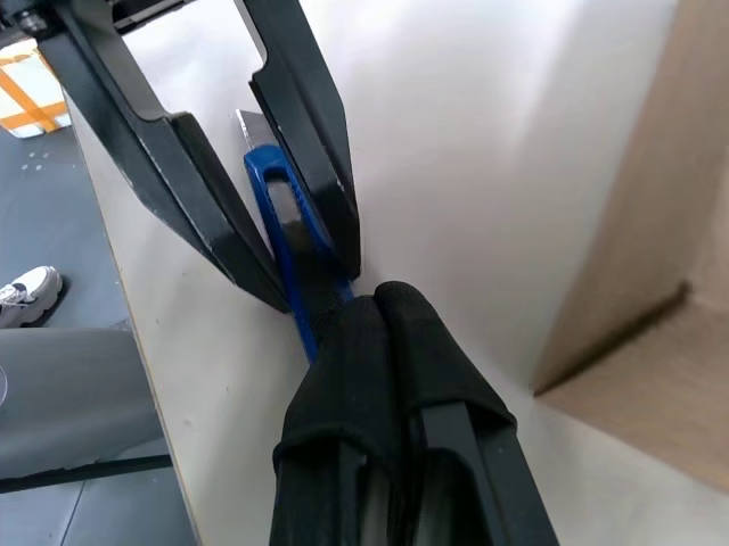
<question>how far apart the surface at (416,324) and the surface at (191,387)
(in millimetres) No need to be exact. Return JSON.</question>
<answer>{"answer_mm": 63}</answer>
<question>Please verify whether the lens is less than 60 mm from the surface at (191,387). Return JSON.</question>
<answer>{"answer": false}</answer>
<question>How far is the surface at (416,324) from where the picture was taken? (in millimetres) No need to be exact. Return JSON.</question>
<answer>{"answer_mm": 73}</answer>
